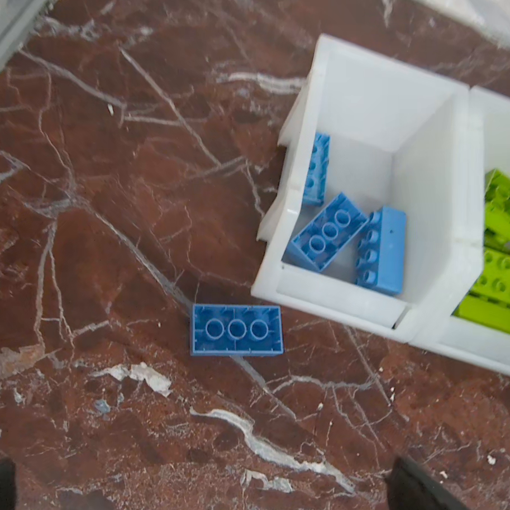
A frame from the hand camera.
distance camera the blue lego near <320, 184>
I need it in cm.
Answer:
31.8 cm
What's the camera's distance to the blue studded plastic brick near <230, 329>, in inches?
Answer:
10.7 in
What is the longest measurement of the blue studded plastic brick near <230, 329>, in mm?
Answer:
65 mm
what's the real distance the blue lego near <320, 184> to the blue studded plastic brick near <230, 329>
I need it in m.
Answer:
0.141 m
